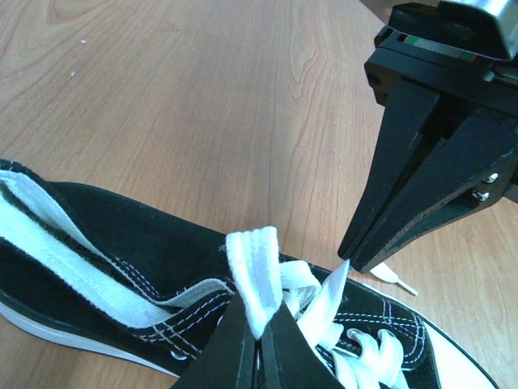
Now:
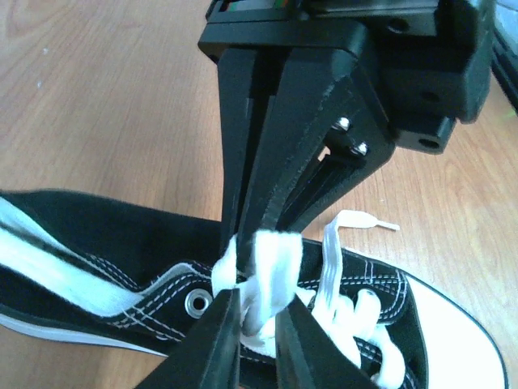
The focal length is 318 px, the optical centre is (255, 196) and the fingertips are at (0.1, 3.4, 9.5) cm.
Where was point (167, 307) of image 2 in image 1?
[197, 327]
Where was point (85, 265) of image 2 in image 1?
[107, 266]
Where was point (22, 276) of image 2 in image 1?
[49, 272]
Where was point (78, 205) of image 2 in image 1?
[104, 203]
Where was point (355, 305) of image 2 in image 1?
[380, 346]
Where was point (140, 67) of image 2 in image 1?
[173, 72]
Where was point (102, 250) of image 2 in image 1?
[125, 253]
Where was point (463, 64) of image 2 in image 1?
out of view
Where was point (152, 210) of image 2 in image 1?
[177, 218]
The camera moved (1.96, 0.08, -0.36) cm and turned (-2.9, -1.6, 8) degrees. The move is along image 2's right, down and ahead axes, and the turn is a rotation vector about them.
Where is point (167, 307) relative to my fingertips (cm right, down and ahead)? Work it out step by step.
In image 1: (197, 327)
Lens distortion: small
Corrected for the turn = (197, 327) rotated by (2.9, 1.6, -8) degrees = (224, 314)
Shift in x = 224 - 167 = 57 px
Pixels from centre = 224 - 255 = -31 px
Depth = (focal length · move right - pixels from centre · move ahead) / shift = (318 · 1.96 - (-31) · (-0.36)) / 57 = (623.28 - 11.16) / 57 = 612.12 / 57 = 10.7 cm
Right of the camera = (x - centre x) · depth / focal length = (167 - 255) · 10.7 / 318 = -3.0 cm
Down from the camera = (y - centre y) · depth / focal length = (307 - 196) · 10.7 / 318 = 3.7 cm
Offset = (right, down, depth) - fingertips = (-3.0, 3.7, 10.7) - (0.1, 3.4, 9.5) = (-3.1, 0.3, 1.2) cm
Would closing now pinch that exact spot? maybe
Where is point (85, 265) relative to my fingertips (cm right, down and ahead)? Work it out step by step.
In image 1: (107, 266)
Lens distortion: small
Corrected for the turn = (107, 266) rotated by (2.9, 1.6, -8) degrees = (129, 267)
Shift in x = 129 - 85 = 44 px
Pixels from centre = 129 - 255 = -126 px
Depth = (focal length · move right - pixels from centre · move ahead) / shift = (318 · 1.96 - (-126) · (-0.36)) / 44 = (623.28 - 45.36) / 44 = 577.92 / 44 = 13.1 cm
Right of the camera = (x - centre x) · depth / focal length = (85 - 255) · 13.1 / 318 = -7.0 cm
Down from the camera = (y - centre y) · depth / focal length = (265 - 196) · 13.1 / 318 = 2.8 cm
Offset = (right, down, depth) - fingertips = (-7.0, 2.8, 13.1) - (0.1, 3.4, 9.5) = (-7.1, -0.6, 3.6) cm
Would closing now pinch that exact spot? no
